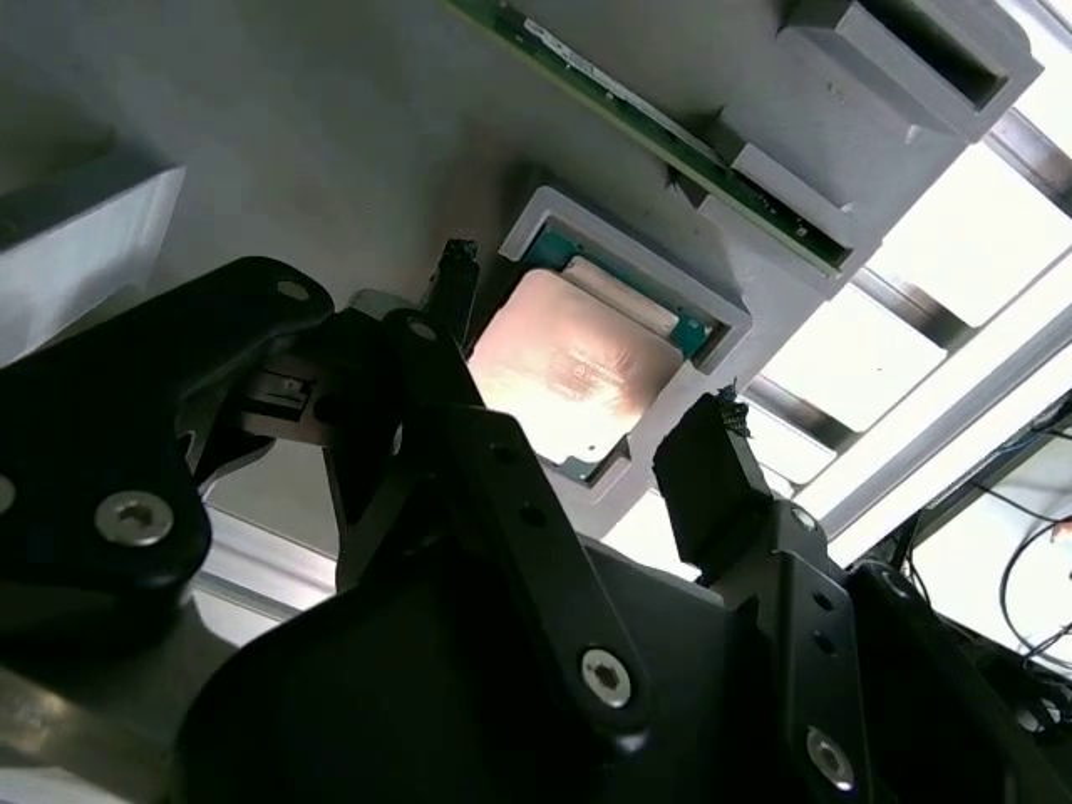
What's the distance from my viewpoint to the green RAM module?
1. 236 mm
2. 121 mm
2
